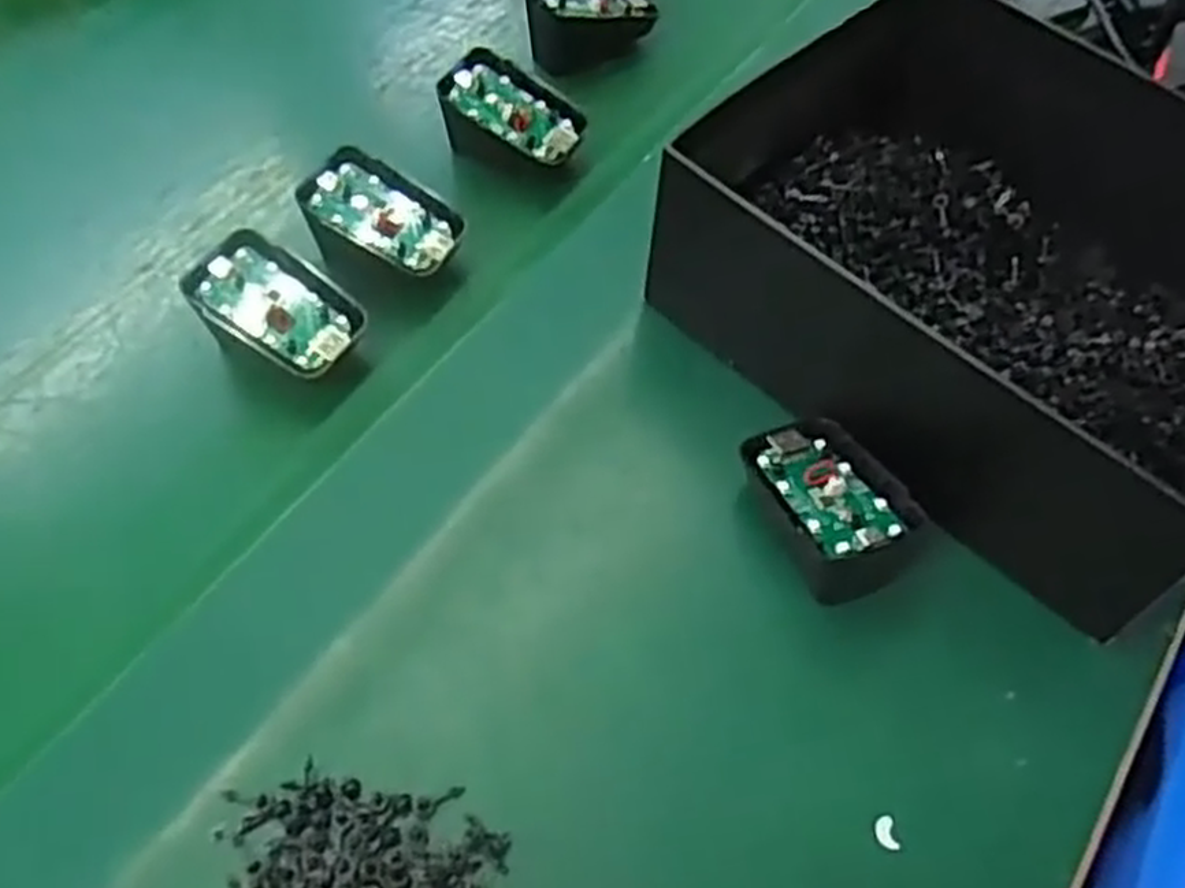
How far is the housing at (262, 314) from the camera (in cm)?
44.4
